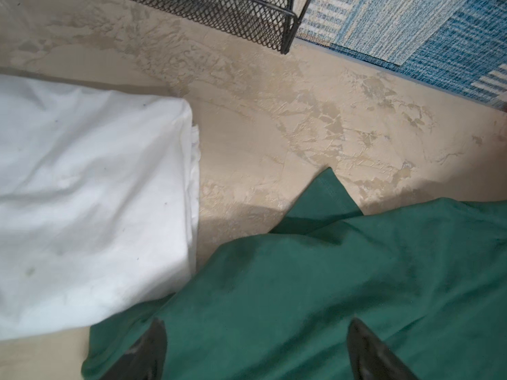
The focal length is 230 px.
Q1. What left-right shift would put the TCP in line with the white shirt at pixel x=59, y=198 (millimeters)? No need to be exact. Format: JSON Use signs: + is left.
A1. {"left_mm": 183}

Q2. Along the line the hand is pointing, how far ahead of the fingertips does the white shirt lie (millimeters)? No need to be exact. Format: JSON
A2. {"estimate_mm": 133}

